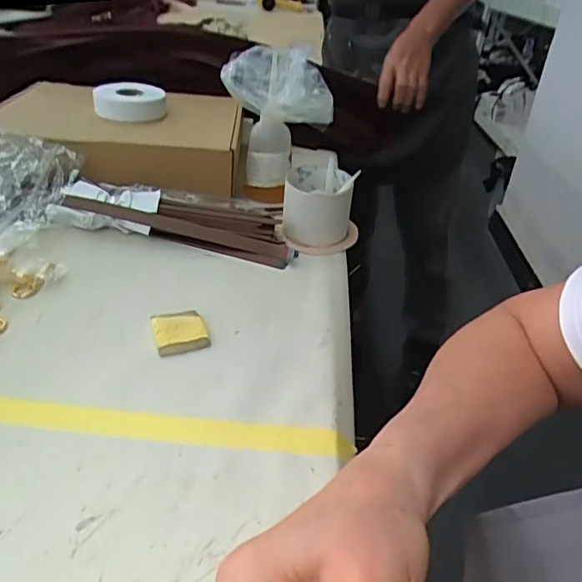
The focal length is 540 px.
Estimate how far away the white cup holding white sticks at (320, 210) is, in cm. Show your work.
Endpoints: (332, 154), (332, 253)
Actual size ≈ 12.2 cm
Size in the image = 253 - 154 = 99 px
Distance = focal length × actual size / size in the image = 540 × 12.2 / 99 = 66.5 cm
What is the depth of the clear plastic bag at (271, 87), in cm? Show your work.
Endpoints: (220, 75), (331, 92)
Actual size ≈ 13.8 cm
Size in the image = √((331 - 220)² + (92 - 75)²) = 112 px
Distance = focal length × actual size / size in the image = 540 × 13.8 / 112 = 66.5 cm
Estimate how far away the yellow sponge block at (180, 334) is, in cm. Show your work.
Endpoints: (153, 338), (207, 328)
Actual size ≈ 5.0 cm
Size in the image = √((207 - 153)² + (338 - 328)²) = 55 px
Distance = focal length × actual size / size in the image = 540 × 5.0 / 55 = 49.1 cm
